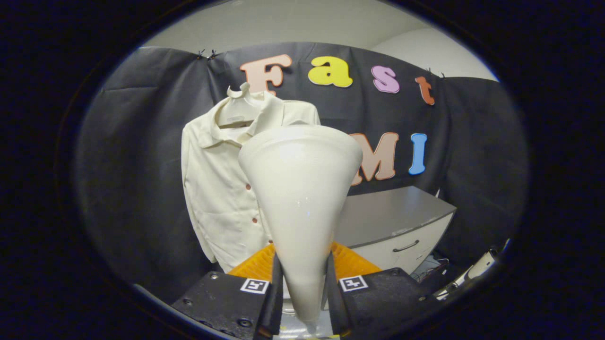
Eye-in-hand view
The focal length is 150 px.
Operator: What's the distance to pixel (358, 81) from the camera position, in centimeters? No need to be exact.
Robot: Depth: 61 cm.
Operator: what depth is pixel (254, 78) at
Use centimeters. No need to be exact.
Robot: I'd estimate 56 cm.
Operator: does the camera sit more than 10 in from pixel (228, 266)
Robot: yes
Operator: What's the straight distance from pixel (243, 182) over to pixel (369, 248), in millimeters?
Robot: approx 387 mm
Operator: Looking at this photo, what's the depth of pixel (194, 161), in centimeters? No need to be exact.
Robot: Looks like 32 cm.
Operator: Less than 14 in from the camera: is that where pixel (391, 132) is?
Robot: no
